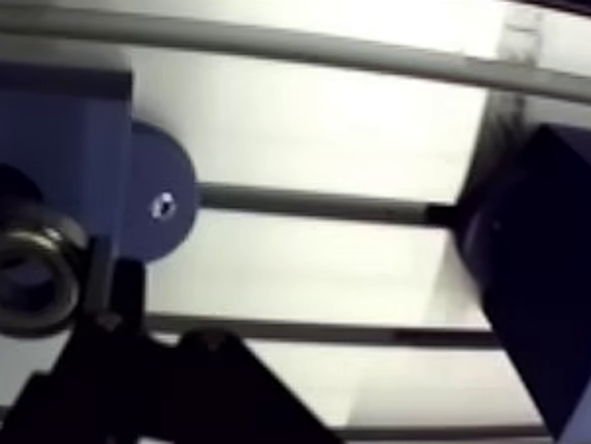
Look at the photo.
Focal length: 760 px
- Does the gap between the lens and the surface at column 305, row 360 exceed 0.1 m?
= yes
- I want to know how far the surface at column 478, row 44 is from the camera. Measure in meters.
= 0.223
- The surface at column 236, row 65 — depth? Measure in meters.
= 0.214
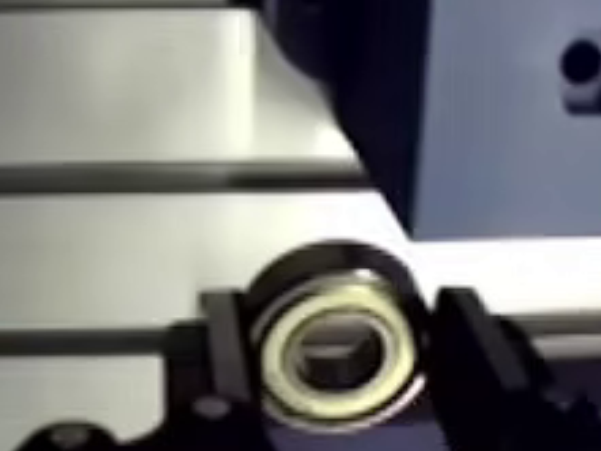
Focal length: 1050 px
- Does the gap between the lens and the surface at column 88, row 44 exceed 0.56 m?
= no
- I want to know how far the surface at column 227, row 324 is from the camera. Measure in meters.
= 0.164
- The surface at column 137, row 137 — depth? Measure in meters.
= 0.269
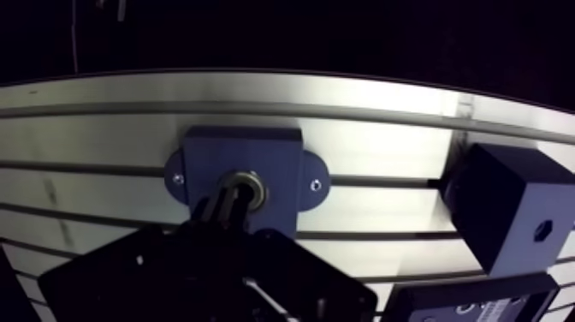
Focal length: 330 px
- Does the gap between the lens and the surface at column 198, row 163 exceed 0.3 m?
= no
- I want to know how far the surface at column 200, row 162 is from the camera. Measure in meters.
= 0.204
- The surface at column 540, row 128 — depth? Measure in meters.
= 0.214
